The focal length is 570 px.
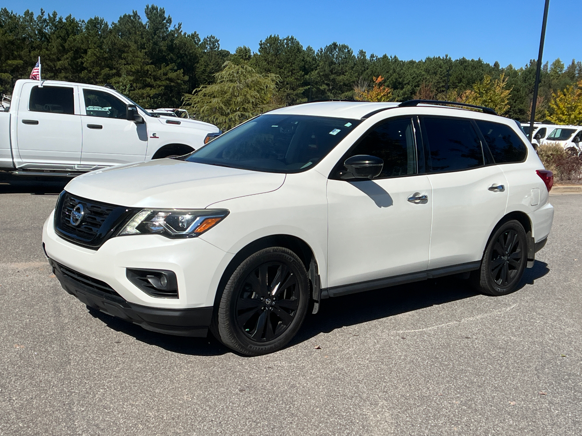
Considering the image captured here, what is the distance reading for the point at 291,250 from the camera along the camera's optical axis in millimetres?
4082

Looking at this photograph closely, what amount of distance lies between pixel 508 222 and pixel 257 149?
2615 mm

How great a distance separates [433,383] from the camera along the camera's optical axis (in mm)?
3752

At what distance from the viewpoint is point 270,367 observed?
3869mm

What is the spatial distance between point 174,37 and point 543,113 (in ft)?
158

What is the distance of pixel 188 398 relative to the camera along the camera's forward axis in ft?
11.1

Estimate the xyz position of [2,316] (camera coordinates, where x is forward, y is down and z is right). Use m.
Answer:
(4.53, 0.78, -2.30)

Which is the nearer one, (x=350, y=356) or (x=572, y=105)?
(x=350, y=356)

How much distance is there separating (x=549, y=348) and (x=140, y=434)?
319 centimetres

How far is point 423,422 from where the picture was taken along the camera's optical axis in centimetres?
328

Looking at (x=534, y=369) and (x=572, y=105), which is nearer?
(x=534, y=369)

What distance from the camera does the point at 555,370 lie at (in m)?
4.07

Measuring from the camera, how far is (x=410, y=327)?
188 inches

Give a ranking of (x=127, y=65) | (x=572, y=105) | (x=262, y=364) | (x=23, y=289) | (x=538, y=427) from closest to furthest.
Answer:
(x=538, y=427) → (x=262, y=364) → (x=23, y=289) → (x=572, y=105) → (x=127, y=65)

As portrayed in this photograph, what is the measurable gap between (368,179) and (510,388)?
180 centimetres

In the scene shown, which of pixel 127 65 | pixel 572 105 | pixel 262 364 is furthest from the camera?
pixel 127 65

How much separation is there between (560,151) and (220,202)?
54.5 ft

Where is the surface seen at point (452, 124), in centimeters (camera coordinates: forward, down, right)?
(533, -87, 151)

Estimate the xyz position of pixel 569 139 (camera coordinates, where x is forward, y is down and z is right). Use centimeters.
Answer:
(2444, -338, 1196)

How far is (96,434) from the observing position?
2969 mm

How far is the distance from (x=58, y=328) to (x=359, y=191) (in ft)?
8.28

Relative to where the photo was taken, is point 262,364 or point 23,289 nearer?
point 262,364

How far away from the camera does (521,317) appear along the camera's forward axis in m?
5.20
